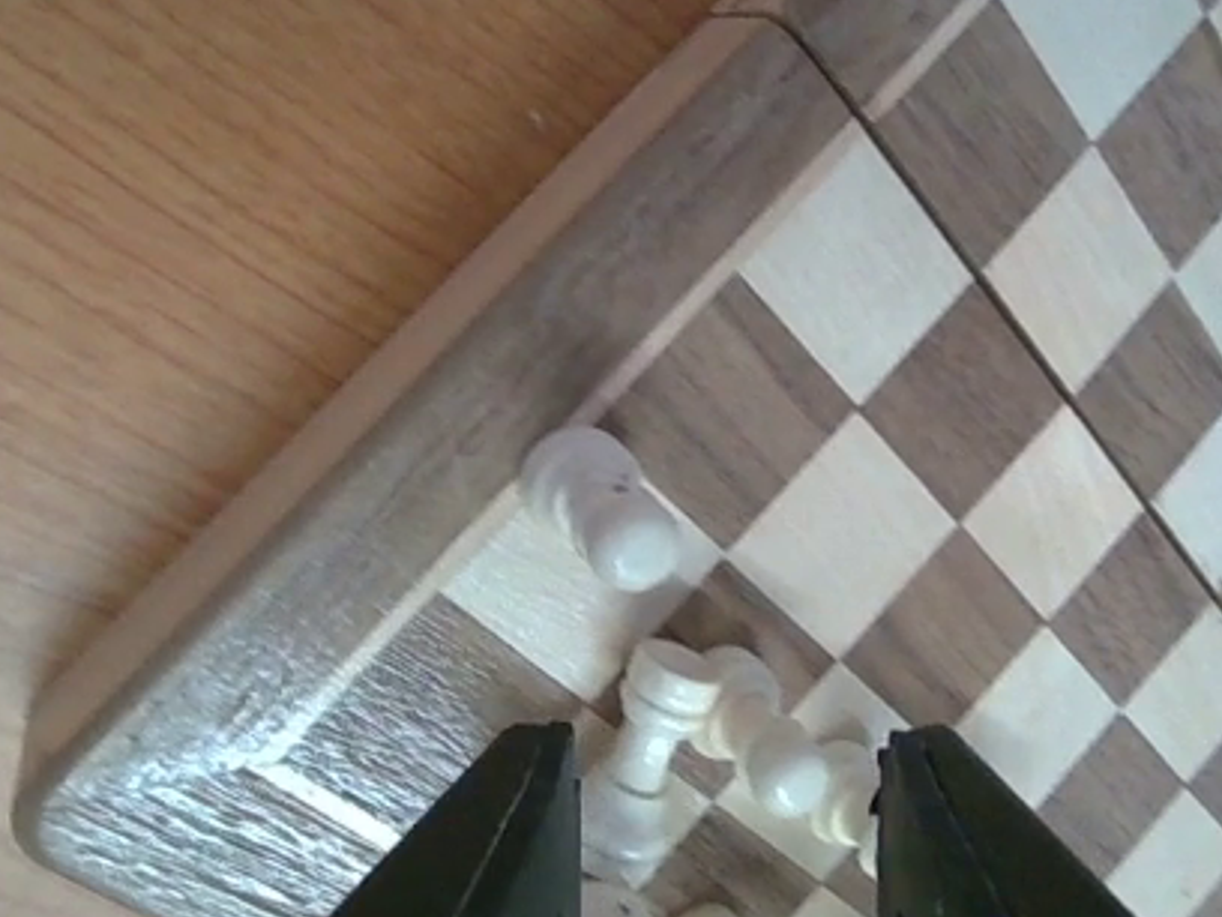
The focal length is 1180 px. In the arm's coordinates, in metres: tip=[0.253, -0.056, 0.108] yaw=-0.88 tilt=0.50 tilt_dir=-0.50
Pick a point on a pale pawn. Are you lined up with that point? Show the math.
Pale pawn: pixel (582, 480)
Where the gripper would land: (493, 513)
Offset right in the picture ≈ 0.009 m
Offset up in the picture ≈ 0.007 m
Picture right, in the arm's axes = (cos(yaw), sin(yaw)) = (cos(-0.88), sin(-0.88)) = (0.637, -0.771)
Picture up, in the arm's axes = (-sin(yaw), cos(yaw)) = (0.771, 0.637)
Move = offset right × picture right + offset up × picture up = 0.009 × (0.637, -0.771) + 0.007 × (0.771, 0.637) = (0.011, -0.002) m
New position = tip + move = (0.253, -0.056) + (0.011, -0.002) = (0.264, -0.058) m
Distance to move = √(0.011² + (-0.002)²) = 0.011 m
Lined up (within 0.02 m)? 0.011 < 0.02, so yes
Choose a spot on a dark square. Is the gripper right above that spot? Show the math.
Dark square: pixel (968, 397)
Where the gripper would land: (493, 513)
Offset right in the picture ≈ 0.077 m
Offset up in the picture ≈ 0.007 m
Picture right, in the arm's axes = (cos(yaw), sin(yaw)) = (cos(-0.88), sin(-0.88)) = (0.637, -0.771)
Picture up, in the arm's axes = (-sin(yaw), cos(yaw)) = (0.771, 0.637)
Move = offset right × picture right + offset up × picture up = 0.077 × (0.637, -0.771) + 0.007 × (0.771, 0.637) = (0.054, -0.055) m
New position = tip + move = (0.253, -0.056) + (0.054, -0.055) = (0.307, -0.111) m
Distance to move = √(0.054² + (-0.055)²) = 0.077 m
Lined up (within 0.02 m)? 0.077 ≥ 0.02, so no
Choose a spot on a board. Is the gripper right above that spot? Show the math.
Board: pixel (986, 331)
Where the gripper would land: (493, 513)
Offset right in the picture ≈ 0.080 m
Offset up in the picture ≈ 0.017 m
Picture right, in the arm's axes = (cos(yaw), sin(yaw)) = (cos(-0.88), sin(-0.88)) = (0.637, -0.771)
Picture up, in the arm's axes = (-sin(yaw), cos(yaw)) = (0.771, 0.637)
Move = offset right × picture right + offset up × picture up = 0.080 × (0.637, -0.771) + 0.017 × (0.771, 0.637) = (0.064, -0.051) m
New position = tip + move = (0.253, -0.056) + (0.064, -0.051) = (0.317, -0.107) m
Distance to move = √(0.064² + (-0.051)²) = 0.082 m
Lined up (within 0.02 m)? 0.082 ≥ 0.02, so no
